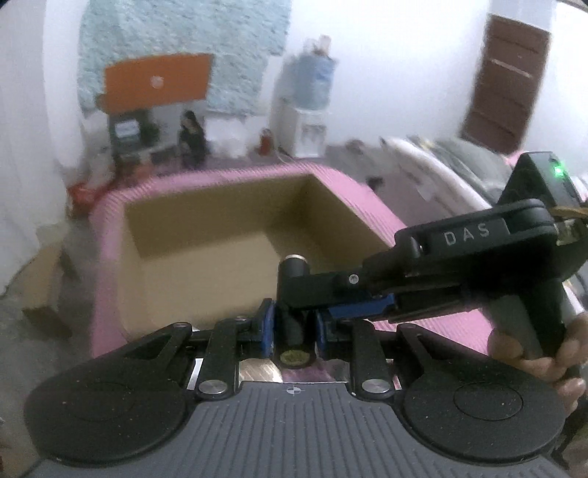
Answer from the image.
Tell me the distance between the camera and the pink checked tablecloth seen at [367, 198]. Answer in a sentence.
Along the camera's viewing axis, the pink checked tablecloth seen at [367, 198] is 62.7 cm out.

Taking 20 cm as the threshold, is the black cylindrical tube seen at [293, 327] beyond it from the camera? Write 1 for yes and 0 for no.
0

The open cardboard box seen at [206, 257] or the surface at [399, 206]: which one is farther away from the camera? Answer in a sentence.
Of the open cardboard box seen at [206, 257] and the surface at [399, 206], the one sitting further away is the surface at [399, 206].

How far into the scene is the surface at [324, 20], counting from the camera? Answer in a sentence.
The surface at [324, 20] appears at a camera distance of 147.6 cm.

